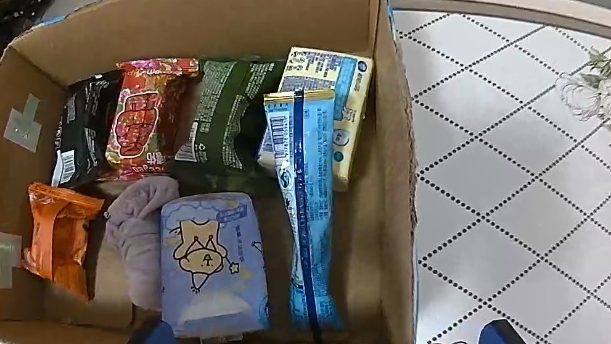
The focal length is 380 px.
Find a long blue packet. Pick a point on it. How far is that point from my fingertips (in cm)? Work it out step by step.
Where the fingertips would meet: pixel (328, 319), depth ≈ 12.9 cm
Long blue packet: pixel (298, 117), depth ≈ 21.5 cm
Forward = object depth - fingertip depth = 21.5 - 12.9 = 8.6 cm
Right of the fingertips ≈ -1.6 cm
Down from the fingertips ≈ -9.2 cm
Total distance = sqrt(forward^2 + right^2 + down^2) = sqrt(8.6^2 + (-1.6)^2 + (-9.2)^2) = 12.7 cm
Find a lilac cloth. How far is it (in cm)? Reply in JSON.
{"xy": [134, 215], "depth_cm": 24.8}
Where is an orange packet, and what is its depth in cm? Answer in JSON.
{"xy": [62, 212], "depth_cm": 25.0}
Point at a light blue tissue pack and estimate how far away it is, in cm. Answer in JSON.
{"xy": [213, 273], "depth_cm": 23.6}
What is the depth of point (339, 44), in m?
0.288
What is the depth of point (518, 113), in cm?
28.6
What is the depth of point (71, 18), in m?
0.221
